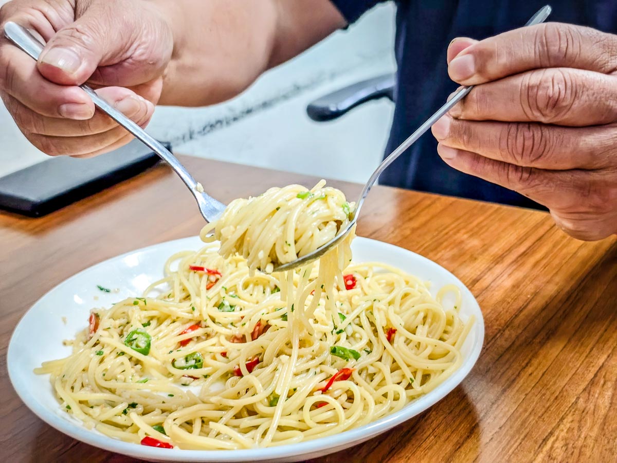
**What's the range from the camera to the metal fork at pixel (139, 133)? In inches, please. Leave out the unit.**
16.7

